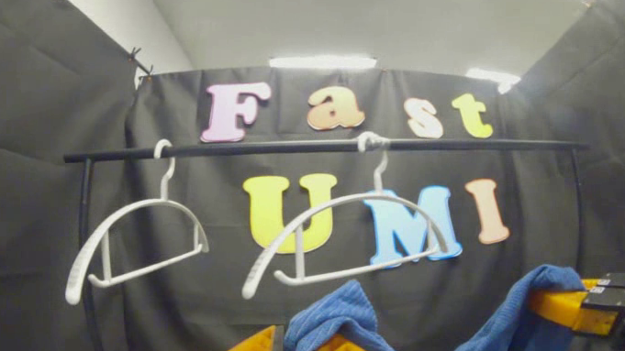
The spot at pixel x=402, y=228 has a depth from the camera of 100 cm.
The camera sees the blue garment at x=340, y=312 at a depth of 13 cm.
The distance from the camera to the spot at pixel x=158, y=108 is 113 cm.
The distance between the lens and the black rail at x=322, y=148 is 41 cm.
Depth-wise, of the spot at pixel x=151, y=49 and the spot at pixel x=113, y=188, the nearer is the spot at pixel x=113, y=188.
The depth at the spot at pixel x=150, y=58 is 172 cm.
